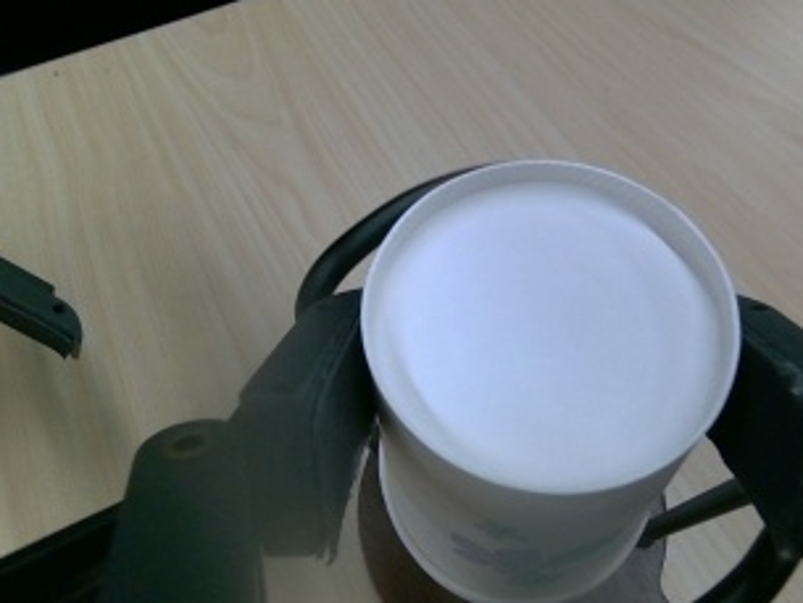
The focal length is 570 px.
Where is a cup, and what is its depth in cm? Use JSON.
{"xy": [551, 322], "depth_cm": 8.1}
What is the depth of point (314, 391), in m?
0.07
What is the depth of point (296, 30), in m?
0.34
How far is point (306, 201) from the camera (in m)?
0.28
